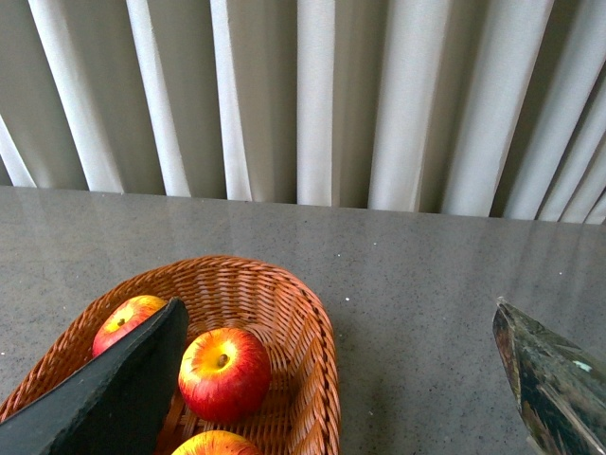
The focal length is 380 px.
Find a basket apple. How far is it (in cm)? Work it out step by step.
Pixel: (225, 367)
Opposite edges: (224, 328), (224, 423)
Span in the image = 423 - 328 = 95 px
Physical span ≈ 6.9 cm
Distance = focal length * physical span / span in the image = 380 * 6.9 / 95 = 27.6 cm
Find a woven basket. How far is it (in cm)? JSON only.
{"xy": [225, 291], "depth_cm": 41.5}
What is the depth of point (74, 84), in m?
0.60
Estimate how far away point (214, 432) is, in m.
0.24
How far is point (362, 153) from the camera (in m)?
0.65
